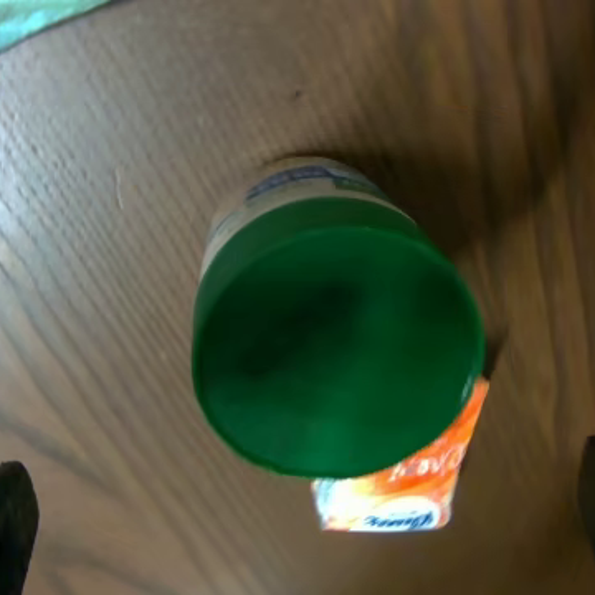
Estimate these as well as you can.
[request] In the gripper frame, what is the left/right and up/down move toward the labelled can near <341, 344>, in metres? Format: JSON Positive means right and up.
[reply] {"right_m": 0.011, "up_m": 0.012}
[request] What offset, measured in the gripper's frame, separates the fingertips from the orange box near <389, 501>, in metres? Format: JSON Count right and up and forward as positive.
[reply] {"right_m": 0.037, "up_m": -0.087, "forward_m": 0.083}
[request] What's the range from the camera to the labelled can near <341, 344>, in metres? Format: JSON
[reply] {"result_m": 0.118}
